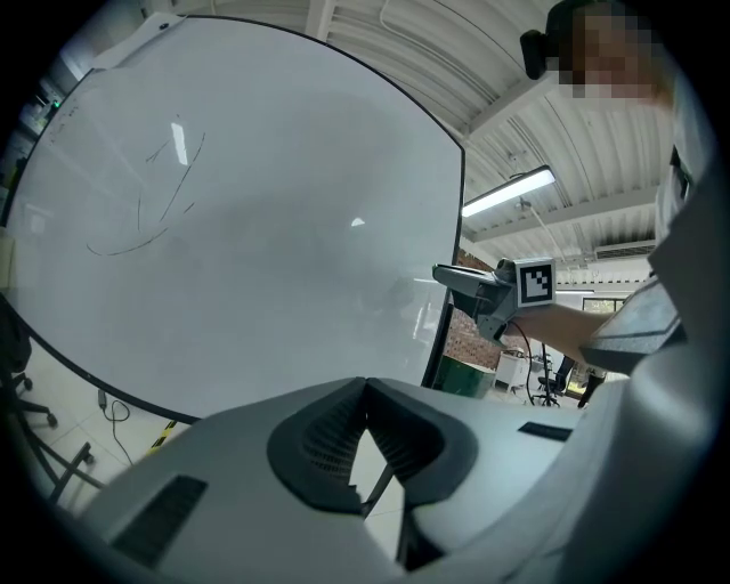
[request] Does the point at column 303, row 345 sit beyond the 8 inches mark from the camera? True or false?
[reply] True.
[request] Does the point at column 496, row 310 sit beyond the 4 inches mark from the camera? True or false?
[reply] True.
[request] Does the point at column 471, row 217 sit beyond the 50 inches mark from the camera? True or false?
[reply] True.
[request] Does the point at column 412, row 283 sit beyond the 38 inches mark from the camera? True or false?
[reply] False.
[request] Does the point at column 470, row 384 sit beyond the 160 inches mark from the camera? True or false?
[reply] False.
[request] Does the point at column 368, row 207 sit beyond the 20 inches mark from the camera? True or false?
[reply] False.
